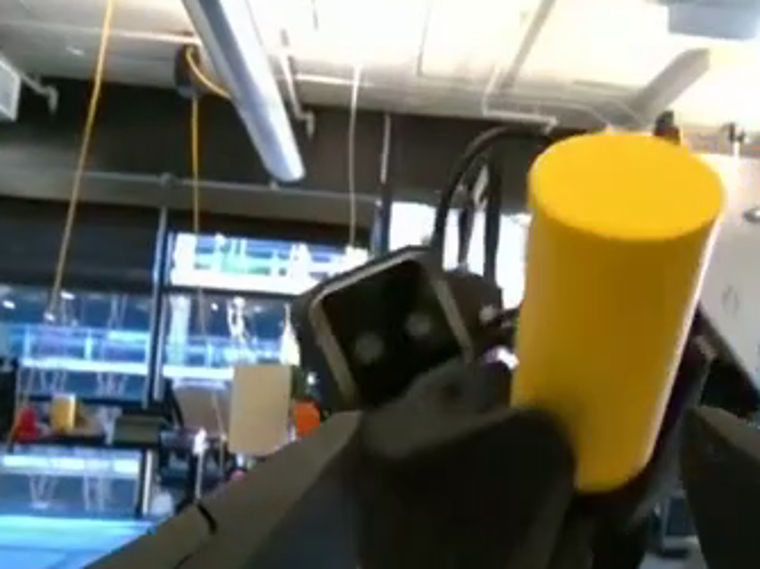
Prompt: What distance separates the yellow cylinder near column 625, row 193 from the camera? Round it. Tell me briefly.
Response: 0.11 m or so.

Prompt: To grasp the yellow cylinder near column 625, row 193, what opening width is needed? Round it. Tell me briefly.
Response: I'd put it at 0.03 m.

